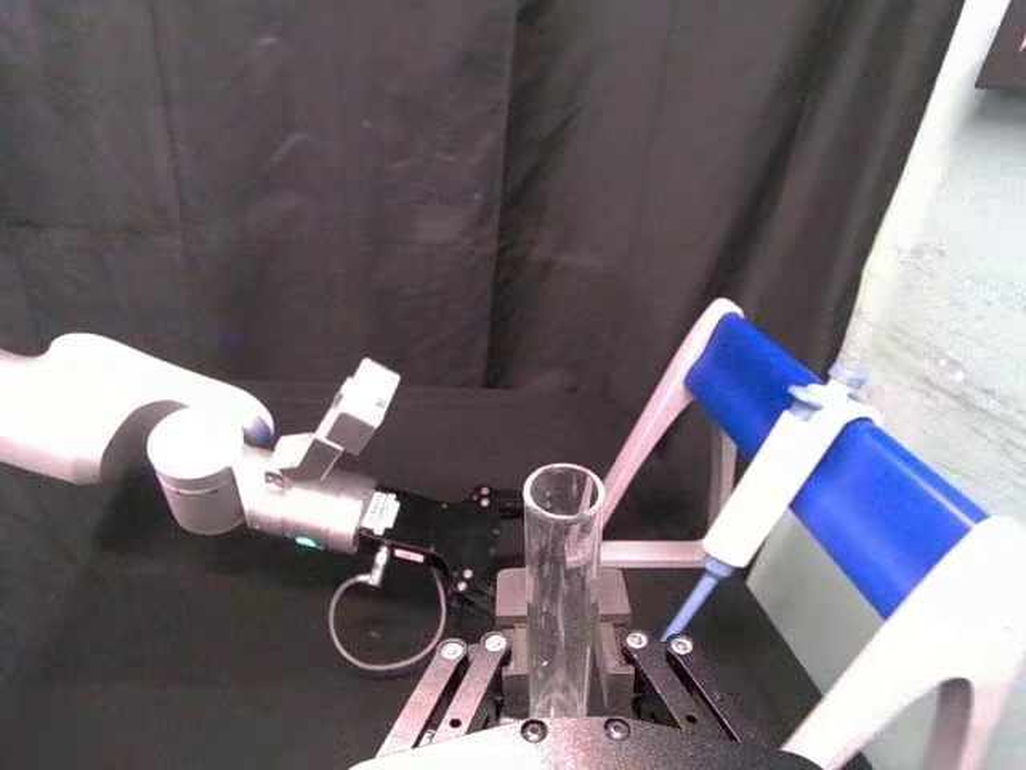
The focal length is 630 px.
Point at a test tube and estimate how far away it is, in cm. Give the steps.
Location: (565, 496)
Endpoints: (528, 591), (595, 591)
Size in the image = 595 - 528 = 67 px
Real size ≈ 1.7 cm
Distance = focal length · real size / size in the image = 630 · 1.7 / 67 = 16.0 cm
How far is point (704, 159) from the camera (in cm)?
77.9
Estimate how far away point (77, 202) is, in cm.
71.6
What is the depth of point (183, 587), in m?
0.514
